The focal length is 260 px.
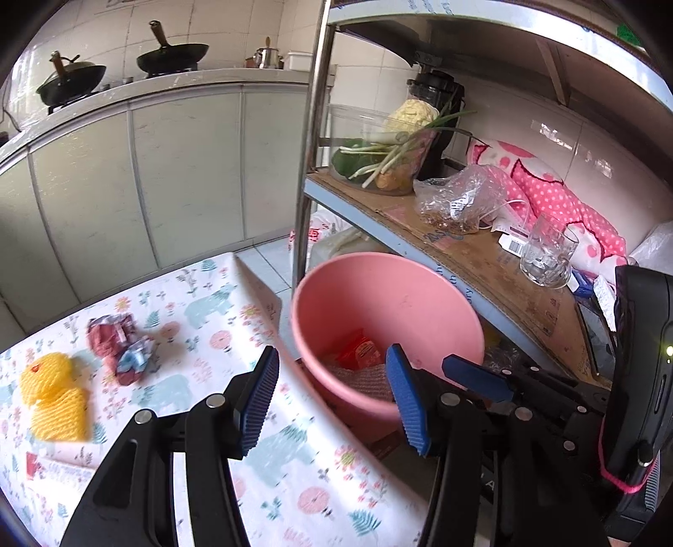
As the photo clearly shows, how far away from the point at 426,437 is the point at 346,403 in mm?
173

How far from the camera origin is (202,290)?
27.1 cm

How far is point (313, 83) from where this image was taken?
0.400 m

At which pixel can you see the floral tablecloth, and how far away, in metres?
[295, 463], 0.161 metres

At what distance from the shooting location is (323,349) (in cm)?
40.9

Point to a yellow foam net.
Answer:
(55, 396)

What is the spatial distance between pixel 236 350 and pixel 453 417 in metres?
0.208

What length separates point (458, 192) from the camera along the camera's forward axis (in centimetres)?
33.5

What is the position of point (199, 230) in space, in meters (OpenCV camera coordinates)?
(-0.533, -0.219, 0.908)

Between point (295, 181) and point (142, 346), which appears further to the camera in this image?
point (295, 181)

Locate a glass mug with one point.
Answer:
(547, 257)

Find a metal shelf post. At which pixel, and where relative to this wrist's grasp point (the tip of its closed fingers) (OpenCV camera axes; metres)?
(311, 139), offset (-0.047, -0.342, 0.351)

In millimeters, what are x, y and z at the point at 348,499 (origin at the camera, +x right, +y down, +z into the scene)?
(10, 154, 140)

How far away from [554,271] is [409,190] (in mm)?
317

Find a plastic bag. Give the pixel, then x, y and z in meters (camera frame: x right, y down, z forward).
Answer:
[459,202], at (0.181, -0.121, 0.332)

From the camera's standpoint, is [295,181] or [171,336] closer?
[171,336]

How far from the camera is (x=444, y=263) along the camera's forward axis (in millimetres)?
336

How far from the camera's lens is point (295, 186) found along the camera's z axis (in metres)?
1.079

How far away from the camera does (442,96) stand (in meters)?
0.420

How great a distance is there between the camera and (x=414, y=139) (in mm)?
396

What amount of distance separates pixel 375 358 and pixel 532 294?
27.2 centimetres

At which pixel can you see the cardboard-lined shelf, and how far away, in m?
(484, 261), 0.333 m

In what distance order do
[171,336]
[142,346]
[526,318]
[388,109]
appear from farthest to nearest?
[388,109] > [526,318] > [171,336] > [142,346]
